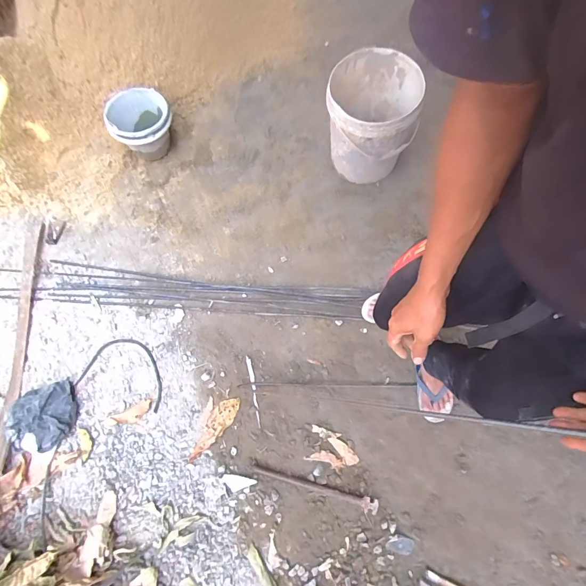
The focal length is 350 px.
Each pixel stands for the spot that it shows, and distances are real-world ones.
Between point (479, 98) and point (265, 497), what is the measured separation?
1.177 metres

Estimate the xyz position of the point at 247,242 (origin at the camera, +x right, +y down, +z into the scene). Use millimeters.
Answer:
(-186, -208, 1431)

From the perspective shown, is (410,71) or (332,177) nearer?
(410,71)

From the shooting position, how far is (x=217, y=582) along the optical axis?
1048 mm

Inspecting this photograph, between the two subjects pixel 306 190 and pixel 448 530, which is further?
pixel 306 190

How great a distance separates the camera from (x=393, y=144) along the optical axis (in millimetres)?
1244

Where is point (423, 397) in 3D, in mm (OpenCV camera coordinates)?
(434, 348, 1163)

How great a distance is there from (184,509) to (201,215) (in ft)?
3.584

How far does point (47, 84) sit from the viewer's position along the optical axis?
1.691 meters

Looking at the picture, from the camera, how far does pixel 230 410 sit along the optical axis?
121.6 centimetres

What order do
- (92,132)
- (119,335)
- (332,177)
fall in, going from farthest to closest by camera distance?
(92,132) > (332,177) > (119,335)

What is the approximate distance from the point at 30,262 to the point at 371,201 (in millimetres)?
1468

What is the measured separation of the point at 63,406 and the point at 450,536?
1.321 m

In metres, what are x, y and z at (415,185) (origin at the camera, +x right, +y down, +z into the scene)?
(0.500, -0.441, 1.431)

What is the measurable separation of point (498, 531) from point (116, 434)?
125.7 cm

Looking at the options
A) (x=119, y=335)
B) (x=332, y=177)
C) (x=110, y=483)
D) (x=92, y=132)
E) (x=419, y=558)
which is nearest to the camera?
(x=419, y=558)

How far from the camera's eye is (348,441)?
1167 millimetres

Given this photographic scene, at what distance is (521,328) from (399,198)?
1086 mm

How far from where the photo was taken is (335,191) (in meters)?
1.478

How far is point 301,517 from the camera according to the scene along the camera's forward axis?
1.098m

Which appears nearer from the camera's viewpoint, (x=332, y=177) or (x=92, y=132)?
(x=332, y=177)

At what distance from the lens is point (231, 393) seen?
1.236 meters

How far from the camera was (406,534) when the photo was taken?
1067 mm
